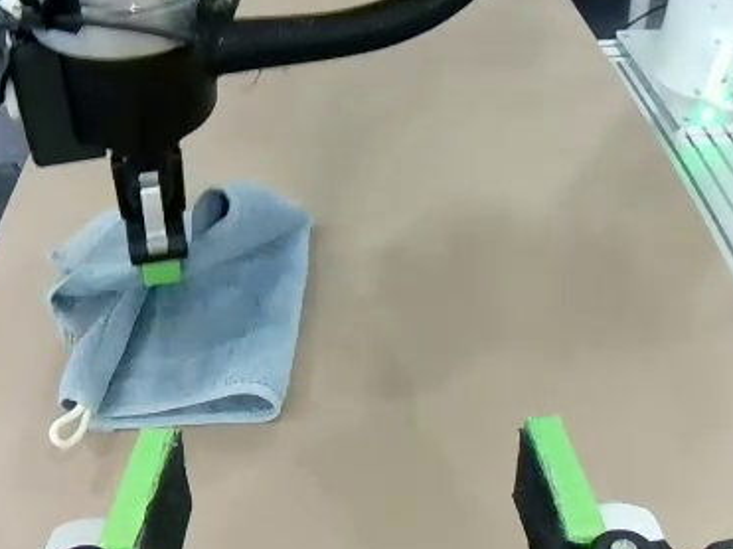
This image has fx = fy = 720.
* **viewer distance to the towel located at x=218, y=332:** 49 cm
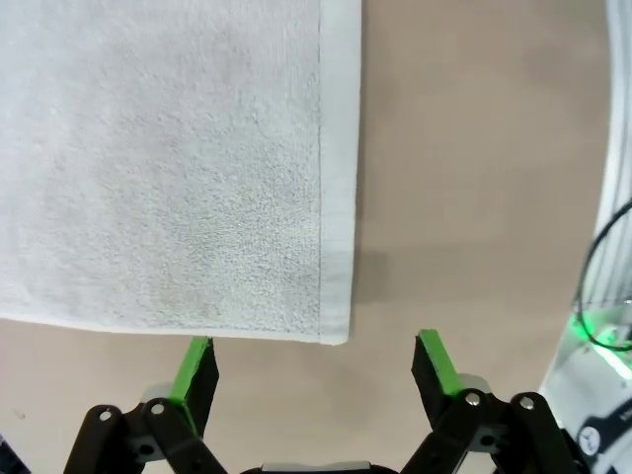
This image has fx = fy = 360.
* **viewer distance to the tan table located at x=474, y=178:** 16 cm
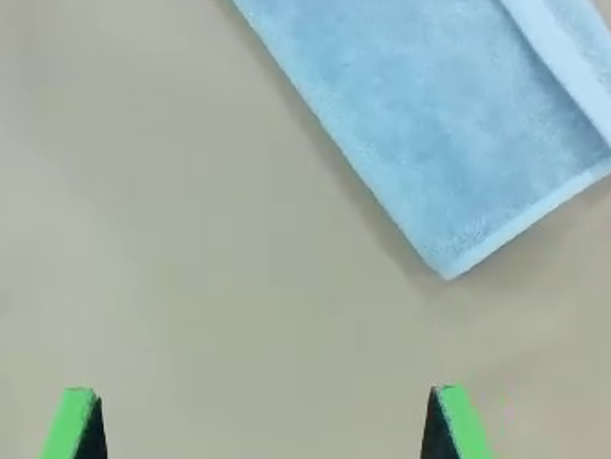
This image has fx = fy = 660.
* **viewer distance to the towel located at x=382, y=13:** 32 cm
